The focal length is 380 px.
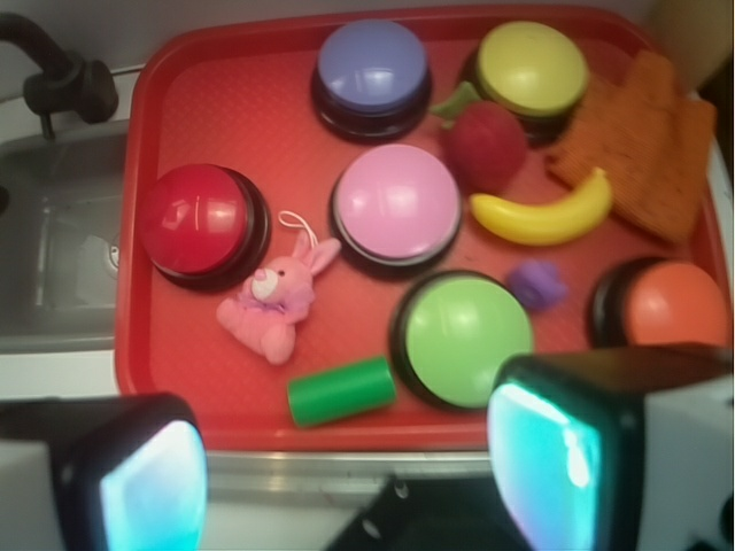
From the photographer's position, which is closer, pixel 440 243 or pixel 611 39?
pixel 440 243

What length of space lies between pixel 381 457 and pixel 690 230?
25.3 centimetres

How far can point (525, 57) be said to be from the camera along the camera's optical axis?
0.774ft

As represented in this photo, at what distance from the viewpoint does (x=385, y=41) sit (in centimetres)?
24.9

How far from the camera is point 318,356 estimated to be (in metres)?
0.243

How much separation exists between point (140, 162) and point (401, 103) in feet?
0.609

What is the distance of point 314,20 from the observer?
0.277 metres

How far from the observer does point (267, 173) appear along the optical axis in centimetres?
26.9

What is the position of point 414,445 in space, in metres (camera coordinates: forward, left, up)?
(0.224, -0.039, -0.099)

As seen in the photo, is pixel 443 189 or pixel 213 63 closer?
pixel 443 189

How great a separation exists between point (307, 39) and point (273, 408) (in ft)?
0.885

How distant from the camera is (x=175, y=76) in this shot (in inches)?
11.34

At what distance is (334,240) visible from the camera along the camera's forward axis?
0.239 m

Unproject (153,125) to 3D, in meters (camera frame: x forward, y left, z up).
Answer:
(0.274, 0.146, 0.116)

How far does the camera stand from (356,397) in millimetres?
217

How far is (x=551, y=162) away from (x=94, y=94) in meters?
0.333

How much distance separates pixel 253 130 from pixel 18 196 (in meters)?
0.199

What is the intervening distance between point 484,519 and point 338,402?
10.2 centimetres

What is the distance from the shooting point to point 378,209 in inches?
8.87

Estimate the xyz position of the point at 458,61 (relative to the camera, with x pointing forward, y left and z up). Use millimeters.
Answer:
(279, -83, 167)
